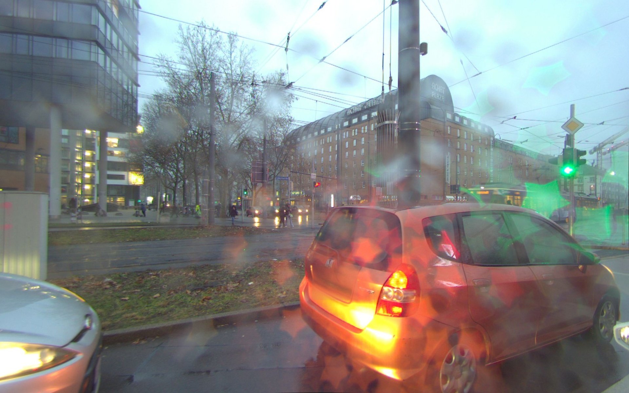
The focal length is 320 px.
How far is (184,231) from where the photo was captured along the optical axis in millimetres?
16645

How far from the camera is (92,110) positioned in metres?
31.5

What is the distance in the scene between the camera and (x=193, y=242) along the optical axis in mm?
12314

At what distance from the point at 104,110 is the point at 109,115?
1936 millimetres

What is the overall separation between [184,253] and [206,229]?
8.79m

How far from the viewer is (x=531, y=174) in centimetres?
1091

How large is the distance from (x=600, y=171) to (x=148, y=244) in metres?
15.2

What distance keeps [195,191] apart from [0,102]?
73.9 ft

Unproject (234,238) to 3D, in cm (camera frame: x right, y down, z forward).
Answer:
(-359, 166, 1405)

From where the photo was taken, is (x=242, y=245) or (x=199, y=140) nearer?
(x=242, y=245)

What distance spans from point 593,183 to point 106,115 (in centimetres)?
3898

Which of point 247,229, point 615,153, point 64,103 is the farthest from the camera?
point 64,103

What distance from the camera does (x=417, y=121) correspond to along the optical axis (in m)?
6.41

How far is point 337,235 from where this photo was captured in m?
3.42

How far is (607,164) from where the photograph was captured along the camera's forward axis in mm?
9823

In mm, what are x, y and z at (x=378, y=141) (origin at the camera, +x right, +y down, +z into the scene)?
(1231, -1102, 6417)

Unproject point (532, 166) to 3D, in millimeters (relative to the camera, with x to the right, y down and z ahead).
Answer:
(7269, -1059, 10870)

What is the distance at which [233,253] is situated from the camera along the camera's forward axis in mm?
9993

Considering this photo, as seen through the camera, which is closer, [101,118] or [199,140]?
[199,140]

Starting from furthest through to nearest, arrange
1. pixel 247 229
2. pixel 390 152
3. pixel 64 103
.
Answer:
pixel 64 103
pixel 247 229
pixel 390 152

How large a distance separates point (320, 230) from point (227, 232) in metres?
13.6

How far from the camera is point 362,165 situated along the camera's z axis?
6.38m

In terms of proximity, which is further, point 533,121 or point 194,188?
point 194,188
